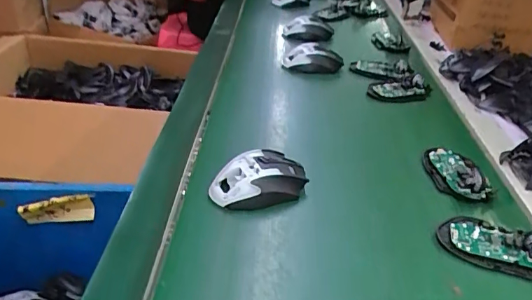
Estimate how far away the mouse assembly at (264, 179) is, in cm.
52.2
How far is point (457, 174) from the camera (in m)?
0.57
